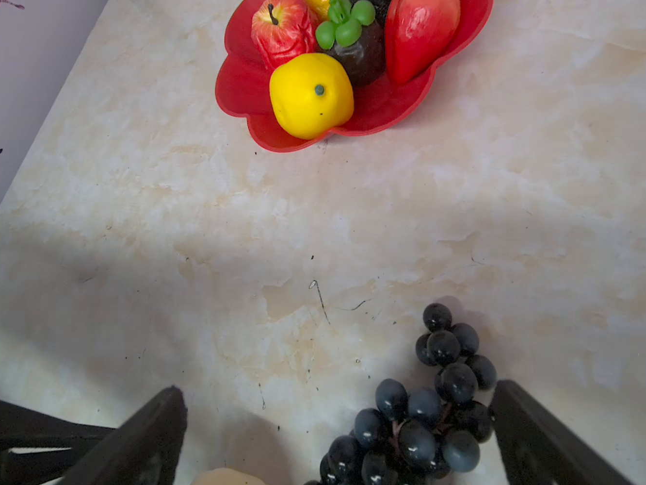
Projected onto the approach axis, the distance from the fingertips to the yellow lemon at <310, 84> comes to 18.6 centimeters.
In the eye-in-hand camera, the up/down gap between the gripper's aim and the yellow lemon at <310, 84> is 6.3 centimeters up.
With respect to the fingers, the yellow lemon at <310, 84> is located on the left.
